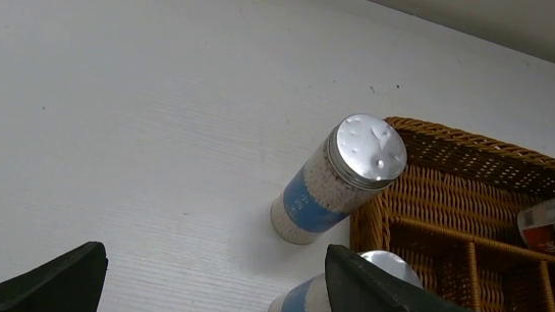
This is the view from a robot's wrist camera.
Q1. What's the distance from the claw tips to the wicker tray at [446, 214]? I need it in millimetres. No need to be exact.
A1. 402 millimeters from the fingertips.

